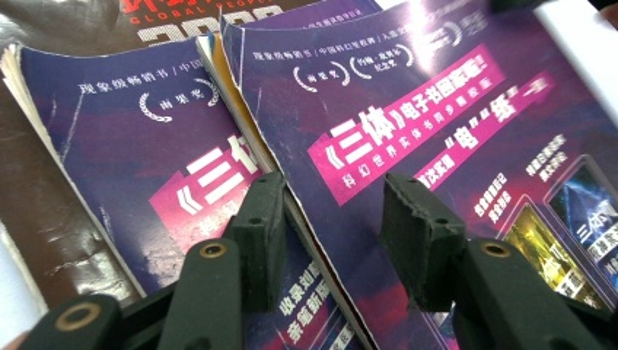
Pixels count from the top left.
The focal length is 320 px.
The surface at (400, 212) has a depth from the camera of 3 inches.
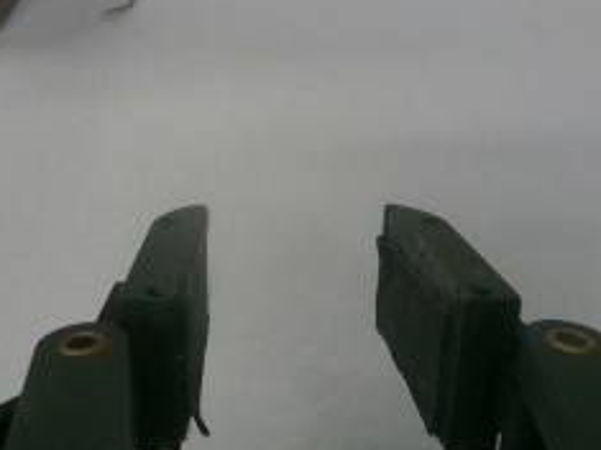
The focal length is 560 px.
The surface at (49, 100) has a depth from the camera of 9 inches.
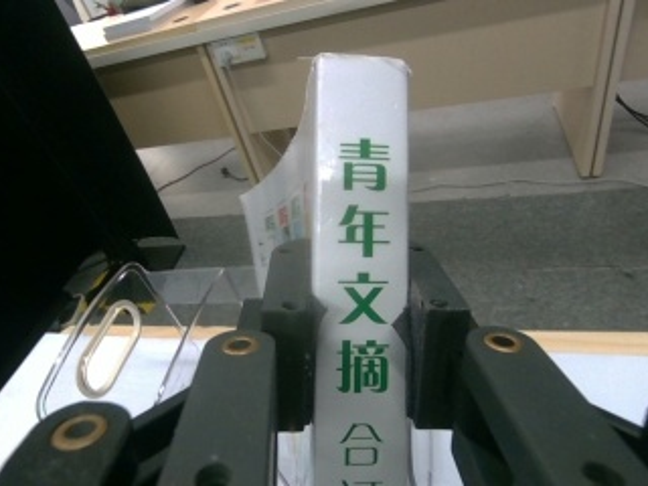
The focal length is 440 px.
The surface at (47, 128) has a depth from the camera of 50 inches.
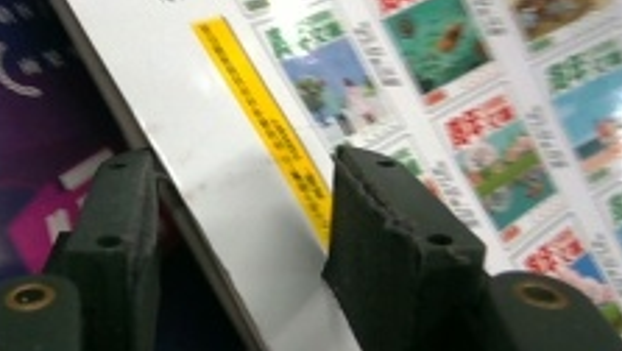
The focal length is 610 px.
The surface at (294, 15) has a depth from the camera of 5 inches.
